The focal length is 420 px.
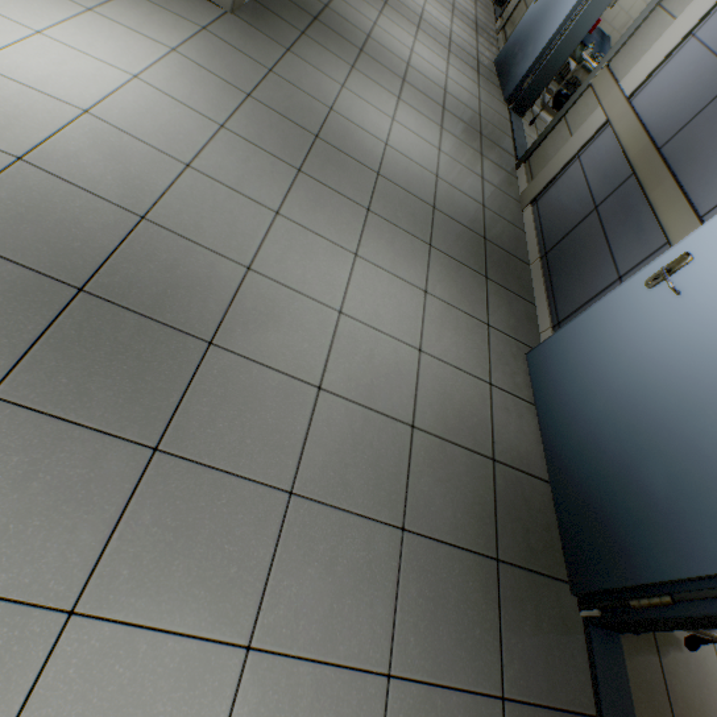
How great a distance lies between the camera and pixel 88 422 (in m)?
1.44

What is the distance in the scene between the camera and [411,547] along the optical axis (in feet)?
5.58

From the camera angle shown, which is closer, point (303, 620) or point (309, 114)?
point (303, 620)

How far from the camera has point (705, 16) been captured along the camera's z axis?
2.84 metres

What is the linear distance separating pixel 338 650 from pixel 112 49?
331cm

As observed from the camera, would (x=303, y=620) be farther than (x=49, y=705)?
Yes

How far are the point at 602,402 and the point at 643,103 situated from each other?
2.49 m

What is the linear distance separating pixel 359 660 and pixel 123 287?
166cm

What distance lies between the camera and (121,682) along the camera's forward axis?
113 cm

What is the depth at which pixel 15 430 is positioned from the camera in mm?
1342

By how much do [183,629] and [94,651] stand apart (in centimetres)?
22

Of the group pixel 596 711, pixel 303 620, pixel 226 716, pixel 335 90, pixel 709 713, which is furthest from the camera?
pixel 335 90

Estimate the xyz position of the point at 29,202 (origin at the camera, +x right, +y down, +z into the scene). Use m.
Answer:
(-1.32, -0.62, 1.79)

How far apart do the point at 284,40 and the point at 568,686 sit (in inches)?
186

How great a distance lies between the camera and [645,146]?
2787 millimetres

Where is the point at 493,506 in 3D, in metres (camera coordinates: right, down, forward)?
(0.66, 0.73, 2.00)

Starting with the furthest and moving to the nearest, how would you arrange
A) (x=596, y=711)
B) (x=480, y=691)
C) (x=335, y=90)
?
(x=335, y=90), (x=596, y=711), (x=480, y=691)

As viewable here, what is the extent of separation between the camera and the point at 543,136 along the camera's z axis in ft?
14.2

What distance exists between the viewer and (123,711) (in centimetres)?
110

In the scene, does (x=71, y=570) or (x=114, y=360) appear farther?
(x=114, y=360)

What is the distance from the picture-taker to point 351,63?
4047 millimetres

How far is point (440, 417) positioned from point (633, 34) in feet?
12.9

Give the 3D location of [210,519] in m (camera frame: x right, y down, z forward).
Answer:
(-0.50, 0.55, 1.44)
